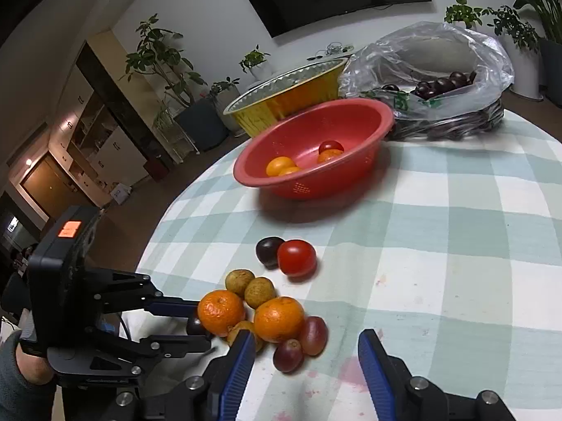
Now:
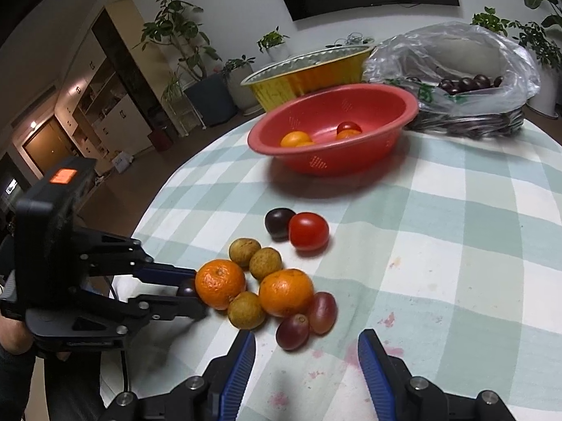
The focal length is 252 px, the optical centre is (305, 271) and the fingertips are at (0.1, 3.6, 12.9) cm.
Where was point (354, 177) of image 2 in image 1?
[338, 197]
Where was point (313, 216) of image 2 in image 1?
[300, 243]
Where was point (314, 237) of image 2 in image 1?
[302, 264]
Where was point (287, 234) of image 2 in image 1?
[277, 263]
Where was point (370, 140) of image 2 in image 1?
[349, 160]
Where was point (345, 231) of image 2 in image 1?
[332, 253]
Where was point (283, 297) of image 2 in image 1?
[274, 325]
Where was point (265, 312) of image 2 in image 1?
[261, 339]
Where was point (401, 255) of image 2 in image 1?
[386, 272]
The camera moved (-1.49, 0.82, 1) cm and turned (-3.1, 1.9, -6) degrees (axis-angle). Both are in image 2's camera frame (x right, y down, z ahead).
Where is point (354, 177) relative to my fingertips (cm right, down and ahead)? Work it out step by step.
In image 1: (338, 197)
Lens distortion: too large to triangulate
Depth ≈ 24.3 cm
Right of the camera ≈ 5.0 cm
Down from the camera ≈ -9.7 cm
From the fingertips = (right, down, depth) - fingertips = (5.0, -9.7, 24.3) - (0.1, 3.6, 12.9) = (4.9, -13.3, 11.4) cm
Would the fingertips close on that exact spot? no
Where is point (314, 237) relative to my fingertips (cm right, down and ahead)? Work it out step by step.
In image 1: (302, 264)
Lens distortion: small
With the camera's turn undone = (302, 264) rotated by (3.1, -1.9, 6) degrees = (295, 250)
Shift in x = 295 - 314 = -19 px
Pixels from centre = 295 - 305 = -10 px
Depth = (focal length × move right - pixels from centre × move ahead) / shift = (252 × (-1.49) - (-10) × 1) / (-19) = (-375.48 - (-10)) / (-19) = -365.48 / (-19) = 19.2 cm
Right of the camera = (x - centre x) × depth / focal length = (314 - 305) × 19.2 / 252 = 0.7 cm
Down from the camera = (y - centre y) × depth / focal length = (237 - 271) × 19.2 / 252 = -2.6 cm
From the fingertips = (right, down, depth) - fingertips = (0.7, -2.6, 19.2) - (0.1, 3.6, 12.9) = (0.6, -6.2, 6.3) cm
Would the fingertips close on that exact spot? no
